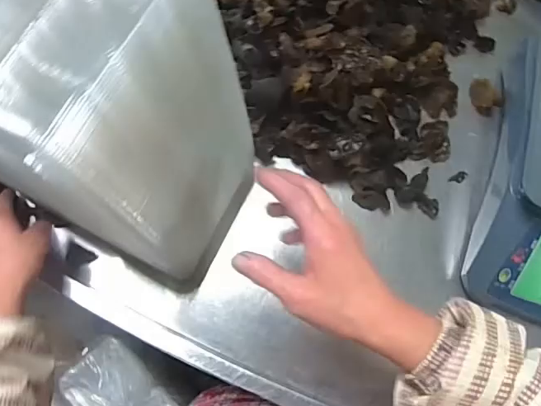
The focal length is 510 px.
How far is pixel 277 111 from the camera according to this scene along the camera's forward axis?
56.2 centimetres

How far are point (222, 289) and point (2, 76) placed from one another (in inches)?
14.03

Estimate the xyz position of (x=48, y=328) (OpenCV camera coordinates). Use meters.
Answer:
(-0.628, 0.364, 1.321)

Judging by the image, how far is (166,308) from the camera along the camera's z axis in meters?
0.562

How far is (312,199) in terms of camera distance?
375 mm

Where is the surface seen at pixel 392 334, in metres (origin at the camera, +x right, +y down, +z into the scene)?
(0.088, 0.095, 0.350)

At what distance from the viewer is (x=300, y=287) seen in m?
0.358

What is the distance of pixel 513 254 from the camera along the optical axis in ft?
1.743

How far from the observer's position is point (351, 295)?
35.3 centimetres

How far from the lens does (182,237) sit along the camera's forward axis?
0.469m

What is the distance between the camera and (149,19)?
0.278 metres

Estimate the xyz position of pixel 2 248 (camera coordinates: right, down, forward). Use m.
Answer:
(-0.257, 0.046, 0.439)

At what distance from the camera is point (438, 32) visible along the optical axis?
2.123 ft
